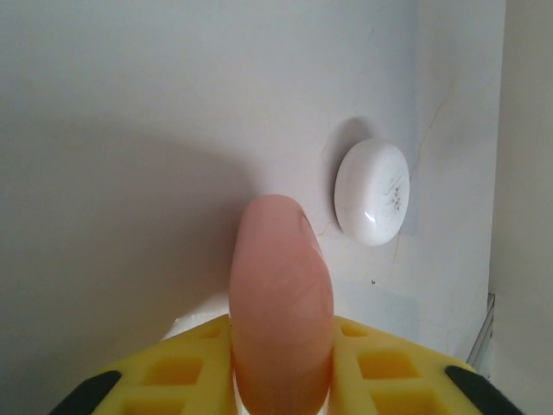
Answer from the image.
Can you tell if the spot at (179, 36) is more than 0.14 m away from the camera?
no
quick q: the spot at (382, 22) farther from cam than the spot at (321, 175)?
yes
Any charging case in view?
yes
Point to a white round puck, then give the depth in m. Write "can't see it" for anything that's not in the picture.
(371, 192), 0.139 m
